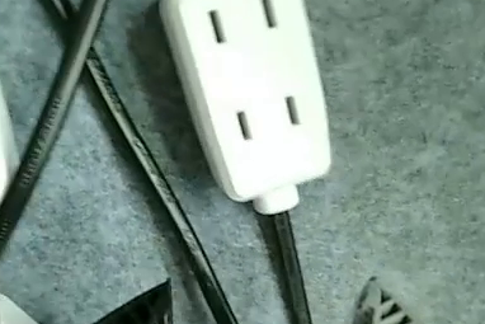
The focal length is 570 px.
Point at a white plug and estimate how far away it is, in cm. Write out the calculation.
Position in the image: (240, 38)
Endpoints: (190, 109), (319, 75)
Apparent size = sqrt((319 - 190)^2 + (109 - 75)^2) = 133 px
Actual size: about 3.1 cm
Distance from the camera = focal length * actual size / apparent size = 570 * 3.1 / 133 = 13.3 cm
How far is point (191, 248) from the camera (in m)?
0.154
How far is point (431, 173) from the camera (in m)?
0.164
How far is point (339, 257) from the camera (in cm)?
16.6
